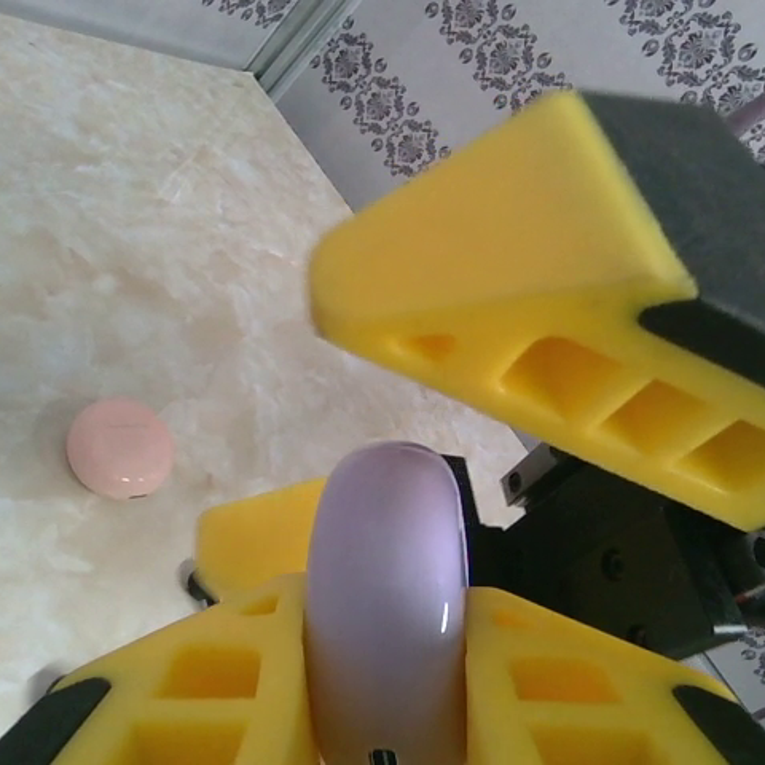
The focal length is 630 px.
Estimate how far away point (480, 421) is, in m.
0.622
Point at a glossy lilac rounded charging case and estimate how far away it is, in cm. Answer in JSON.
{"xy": [388, 561], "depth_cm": 7.1}
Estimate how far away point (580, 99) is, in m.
0.072
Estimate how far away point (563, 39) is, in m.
0.604
